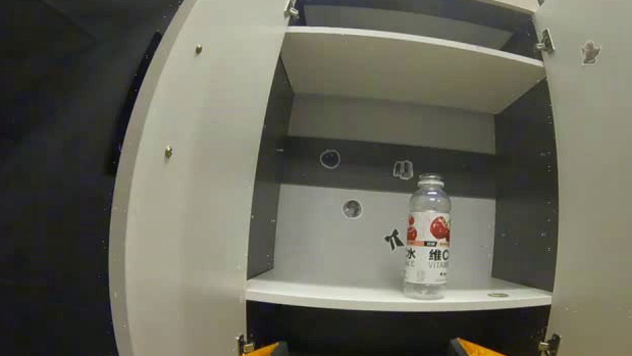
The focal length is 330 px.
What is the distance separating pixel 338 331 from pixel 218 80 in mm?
595

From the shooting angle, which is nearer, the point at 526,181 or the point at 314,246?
the point at 526,181

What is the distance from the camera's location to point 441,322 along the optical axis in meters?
0.60

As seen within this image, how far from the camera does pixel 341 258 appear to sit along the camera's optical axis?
2.171 feet

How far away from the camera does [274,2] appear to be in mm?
398

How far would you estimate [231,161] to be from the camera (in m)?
0.34

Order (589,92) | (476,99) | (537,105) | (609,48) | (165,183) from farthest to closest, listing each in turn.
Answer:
(476,99) > (537,105) > (589,92) > (609,48) > (165,183)

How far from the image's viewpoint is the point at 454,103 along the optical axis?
25.93 inches

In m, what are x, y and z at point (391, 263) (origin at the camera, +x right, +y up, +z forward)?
(0.157, -0.205, 0.650)

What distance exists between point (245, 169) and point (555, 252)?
1.519 feet

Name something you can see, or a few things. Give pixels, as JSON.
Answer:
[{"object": "white cabinet", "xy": [391, 295]}, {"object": "clear bottle", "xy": [427, 237]}]

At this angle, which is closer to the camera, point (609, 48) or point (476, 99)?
point (609, 48)

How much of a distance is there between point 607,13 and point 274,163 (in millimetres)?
633

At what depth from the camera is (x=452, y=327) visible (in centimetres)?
59.8

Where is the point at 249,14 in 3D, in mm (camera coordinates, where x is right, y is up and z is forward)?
(-82, 205, 318)

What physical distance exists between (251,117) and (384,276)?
0.47 m

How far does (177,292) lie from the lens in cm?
21.9

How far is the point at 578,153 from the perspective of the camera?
35.0 centimetres
